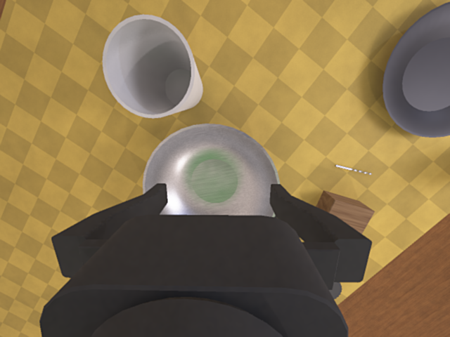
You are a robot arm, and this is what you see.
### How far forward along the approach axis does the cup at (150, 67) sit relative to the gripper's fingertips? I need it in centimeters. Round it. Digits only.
9

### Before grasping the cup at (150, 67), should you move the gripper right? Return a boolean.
false

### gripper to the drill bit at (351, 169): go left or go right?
right

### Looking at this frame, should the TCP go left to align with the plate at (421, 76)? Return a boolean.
false

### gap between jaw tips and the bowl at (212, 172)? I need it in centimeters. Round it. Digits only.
13

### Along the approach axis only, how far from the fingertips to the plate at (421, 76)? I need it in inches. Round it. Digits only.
5

